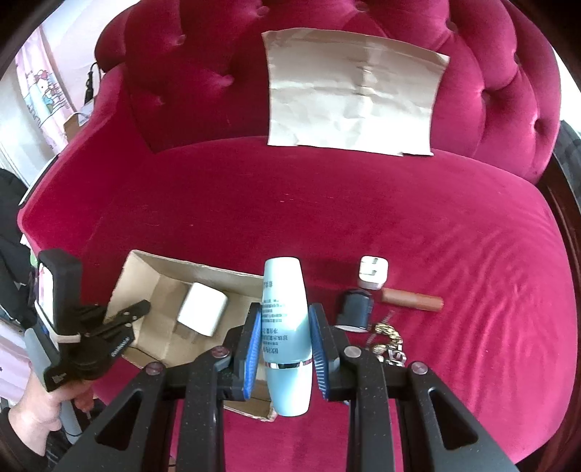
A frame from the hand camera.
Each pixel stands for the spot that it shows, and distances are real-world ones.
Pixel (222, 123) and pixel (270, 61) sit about 18 cm from each other.
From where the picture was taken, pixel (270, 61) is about 28 cm away.
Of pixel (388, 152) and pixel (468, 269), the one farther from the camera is pixel (388, 152).
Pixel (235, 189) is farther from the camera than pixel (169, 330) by 10 cm.
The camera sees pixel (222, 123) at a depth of 41 cm.
